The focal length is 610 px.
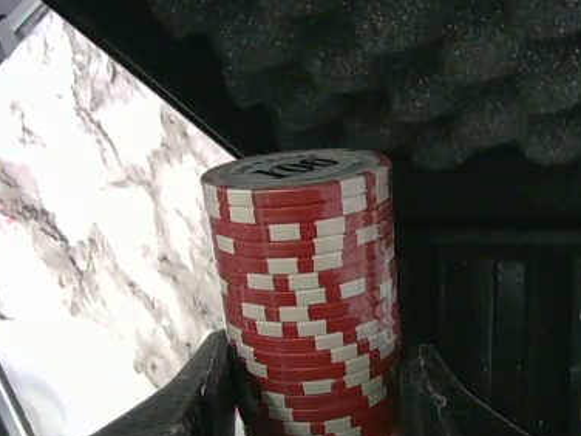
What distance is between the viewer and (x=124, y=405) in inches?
11.27

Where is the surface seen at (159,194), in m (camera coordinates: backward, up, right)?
(-0.291, 0.010, -0.060)

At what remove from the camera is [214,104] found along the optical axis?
0.552 feet

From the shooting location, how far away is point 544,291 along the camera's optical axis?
0.20m

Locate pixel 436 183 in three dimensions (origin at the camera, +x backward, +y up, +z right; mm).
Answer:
(-193, 11, 47)

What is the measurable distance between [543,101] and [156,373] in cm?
20.6

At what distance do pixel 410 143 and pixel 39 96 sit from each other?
0.22 m

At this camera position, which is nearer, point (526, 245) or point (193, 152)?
point (526, 245)

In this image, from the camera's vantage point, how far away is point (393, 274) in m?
0.13

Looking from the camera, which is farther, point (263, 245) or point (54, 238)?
point (54, 238)

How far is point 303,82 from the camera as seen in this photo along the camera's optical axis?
0.549 feet

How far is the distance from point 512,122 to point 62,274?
0.760 feet

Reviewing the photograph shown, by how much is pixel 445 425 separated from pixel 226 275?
0.06 metres

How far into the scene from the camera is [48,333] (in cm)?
31.0

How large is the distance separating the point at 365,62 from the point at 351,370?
0.08 m

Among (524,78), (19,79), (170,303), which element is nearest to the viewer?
(524,78)

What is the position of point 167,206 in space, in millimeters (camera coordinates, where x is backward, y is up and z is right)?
(-289, 5, -56)

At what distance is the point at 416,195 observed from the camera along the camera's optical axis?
0.643 feet

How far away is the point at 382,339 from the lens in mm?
125

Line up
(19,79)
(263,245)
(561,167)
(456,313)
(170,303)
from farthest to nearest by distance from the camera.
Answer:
(19,79) > (170,303) > (456,313) > (561,167) > (263,245)

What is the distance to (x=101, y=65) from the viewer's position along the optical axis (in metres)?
0.32

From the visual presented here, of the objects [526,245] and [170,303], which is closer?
[526,245]

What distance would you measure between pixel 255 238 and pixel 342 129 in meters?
0.08
